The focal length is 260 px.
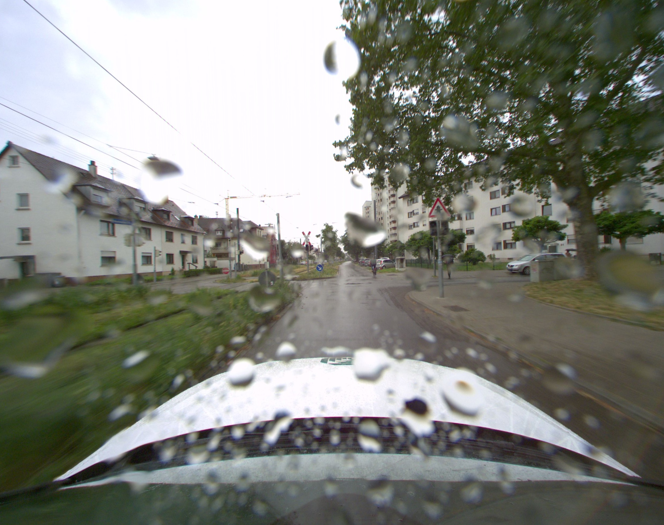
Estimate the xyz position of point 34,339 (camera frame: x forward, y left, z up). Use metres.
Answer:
(5.00, 5.53, -1.42)

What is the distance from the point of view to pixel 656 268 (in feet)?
65.9

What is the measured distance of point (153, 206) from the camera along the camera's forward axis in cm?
3375

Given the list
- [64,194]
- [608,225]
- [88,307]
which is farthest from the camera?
[608,225]

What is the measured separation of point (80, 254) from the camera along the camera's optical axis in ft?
71.4

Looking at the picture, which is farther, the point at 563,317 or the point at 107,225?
the point at 107,225

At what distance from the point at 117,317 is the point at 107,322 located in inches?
27.1

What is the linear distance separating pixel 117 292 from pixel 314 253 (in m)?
13.9

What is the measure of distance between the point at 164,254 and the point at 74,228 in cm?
1077

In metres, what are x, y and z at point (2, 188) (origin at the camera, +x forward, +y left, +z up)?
(21.67, 26.76, 5.95)

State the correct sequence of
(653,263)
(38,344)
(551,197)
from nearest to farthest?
(38,344), (551,197), (653,263)

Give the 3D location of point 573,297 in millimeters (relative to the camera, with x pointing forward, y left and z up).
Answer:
(7351, -7006, -992)

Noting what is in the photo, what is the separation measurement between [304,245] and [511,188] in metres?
15.8

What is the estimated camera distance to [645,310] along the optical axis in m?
5.31

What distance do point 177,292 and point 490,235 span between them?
148 feet

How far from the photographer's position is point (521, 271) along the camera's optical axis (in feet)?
65.9

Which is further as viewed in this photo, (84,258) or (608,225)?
(608,225)

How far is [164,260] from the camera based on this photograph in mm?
32201

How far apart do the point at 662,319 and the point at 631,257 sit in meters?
28.5

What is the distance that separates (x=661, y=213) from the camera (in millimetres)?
26175

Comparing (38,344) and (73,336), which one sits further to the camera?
(73,336)

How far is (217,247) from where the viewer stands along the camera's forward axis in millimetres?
52979

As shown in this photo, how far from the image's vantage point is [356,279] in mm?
19634
